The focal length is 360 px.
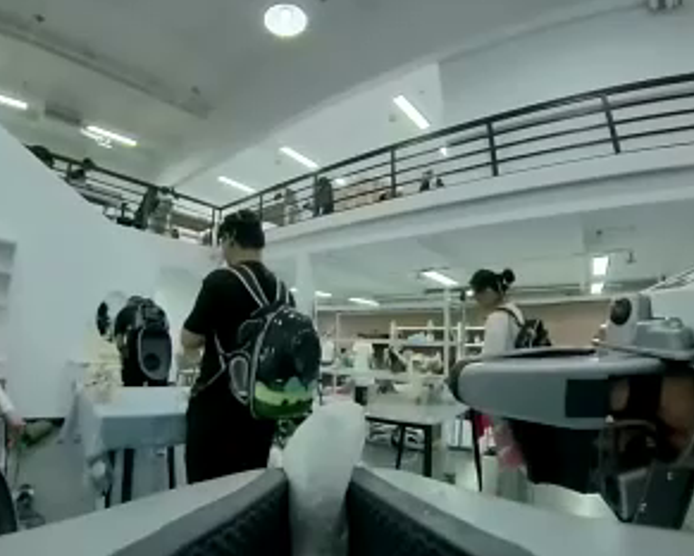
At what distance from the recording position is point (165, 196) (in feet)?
28.97

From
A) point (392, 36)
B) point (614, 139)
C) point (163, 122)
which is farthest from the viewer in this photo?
point (163, 122)

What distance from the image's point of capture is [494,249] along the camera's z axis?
683.6cm

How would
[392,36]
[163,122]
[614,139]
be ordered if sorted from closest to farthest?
1. [614,139]
2. [392,36]
3. [163,122]

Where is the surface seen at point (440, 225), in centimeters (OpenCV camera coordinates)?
(151.7, -85.8, 581.9)

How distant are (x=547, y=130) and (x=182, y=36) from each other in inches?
311.29

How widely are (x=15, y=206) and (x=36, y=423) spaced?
3.18 meters

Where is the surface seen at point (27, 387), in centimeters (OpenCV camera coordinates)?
(-447.1, 152.6, 384.2)

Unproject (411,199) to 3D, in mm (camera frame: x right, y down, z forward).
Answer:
(1084, -1321, 5987)

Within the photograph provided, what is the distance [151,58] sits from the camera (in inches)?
296.30

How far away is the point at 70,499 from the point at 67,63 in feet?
31.56

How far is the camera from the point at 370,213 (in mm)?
6466

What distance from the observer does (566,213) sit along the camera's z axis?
4.77m

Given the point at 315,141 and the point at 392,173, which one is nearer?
the point at 392,173

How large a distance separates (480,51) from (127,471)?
8.26m

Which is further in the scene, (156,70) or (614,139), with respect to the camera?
(156,70)

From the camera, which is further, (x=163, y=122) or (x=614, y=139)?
(x=163, y=122)

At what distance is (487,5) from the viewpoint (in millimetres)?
5821

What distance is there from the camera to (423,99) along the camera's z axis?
832.7 centimetres

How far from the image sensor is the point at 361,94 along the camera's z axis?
8.16 meters

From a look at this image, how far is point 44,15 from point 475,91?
30.387ft

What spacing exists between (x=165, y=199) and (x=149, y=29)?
4237mm

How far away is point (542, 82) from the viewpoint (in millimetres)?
5531
